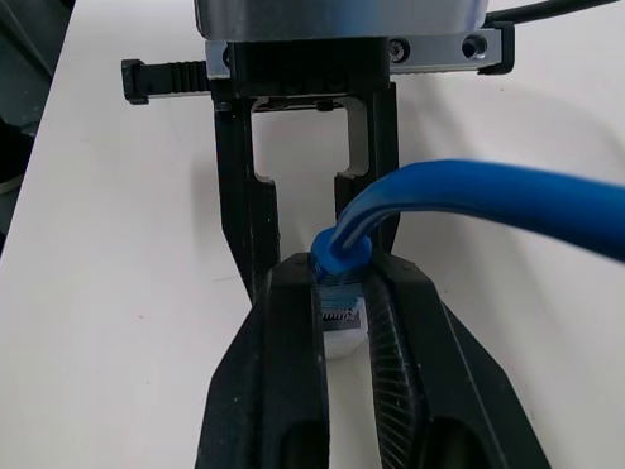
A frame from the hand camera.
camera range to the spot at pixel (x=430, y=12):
0.089 m
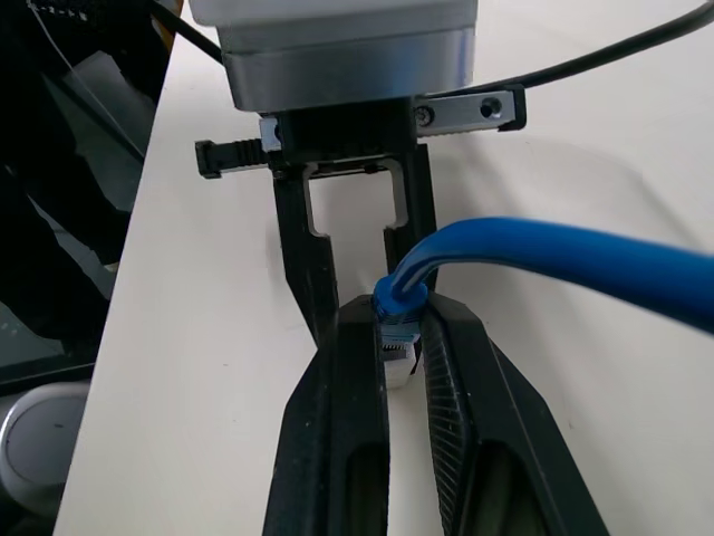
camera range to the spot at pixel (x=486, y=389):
0.066 m
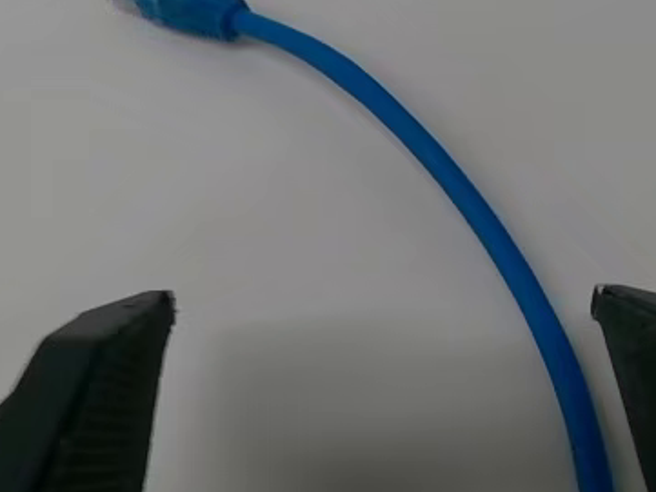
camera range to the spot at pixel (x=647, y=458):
0.088 m
